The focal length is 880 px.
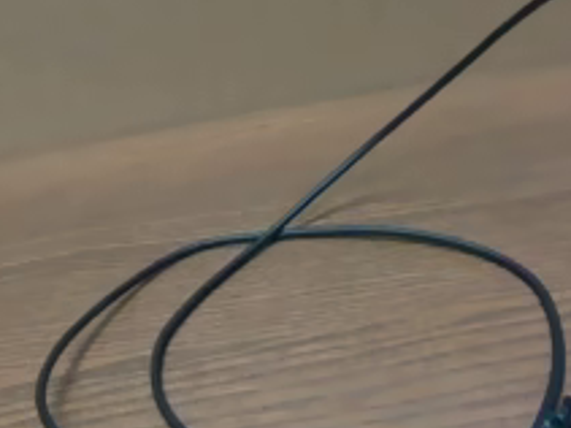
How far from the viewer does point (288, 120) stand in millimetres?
615

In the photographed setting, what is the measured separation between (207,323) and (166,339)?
0.022m

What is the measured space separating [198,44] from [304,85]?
80mm

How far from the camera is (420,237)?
1.544ft

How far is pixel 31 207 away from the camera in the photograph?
55.8 cm

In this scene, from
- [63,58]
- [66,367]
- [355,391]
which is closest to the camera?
[355,391]

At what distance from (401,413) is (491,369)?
0.044 metres

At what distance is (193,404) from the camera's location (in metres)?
0.382

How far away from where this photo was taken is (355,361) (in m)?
0.396

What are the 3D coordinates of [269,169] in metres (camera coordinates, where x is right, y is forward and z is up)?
(-0.012, 0.559, 0.028)

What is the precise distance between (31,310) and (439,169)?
245 millimetres

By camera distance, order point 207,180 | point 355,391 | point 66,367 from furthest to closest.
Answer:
point 207,180 > point 66,367 > point 355,391

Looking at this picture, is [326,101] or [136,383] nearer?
[136,383]

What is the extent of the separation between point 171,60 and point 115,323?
0.789 feet

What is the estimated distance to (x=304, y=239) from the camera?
1.592ft

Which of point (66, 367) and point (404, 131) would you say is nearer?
point (66, 367)

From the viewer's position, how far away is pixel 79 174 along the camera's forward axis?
1.930 ft

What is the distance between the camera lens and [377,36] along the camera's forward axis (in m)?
0.622

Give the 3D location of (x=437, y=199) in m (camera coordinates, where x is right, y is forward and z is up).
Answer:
(0.079, 0.504, 0.009)

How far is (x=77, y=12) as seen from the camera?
23.24 inches

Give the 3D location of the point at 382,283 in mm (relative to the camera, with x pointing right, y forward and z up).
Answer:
(44, 443, -33)

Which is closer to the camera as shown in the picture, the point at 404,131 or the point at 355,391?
the point at 355,391

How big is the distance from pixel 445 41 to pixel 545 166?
147 mm
